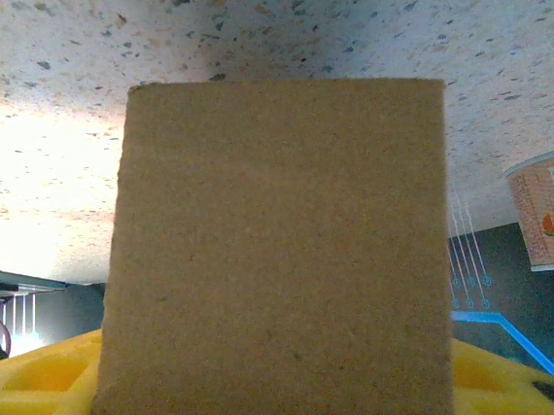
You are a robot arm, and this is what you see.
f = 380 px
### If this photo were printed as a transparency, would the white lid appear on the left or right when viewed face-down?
Left.

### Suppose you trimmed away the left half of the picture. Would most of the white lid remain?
Yes.

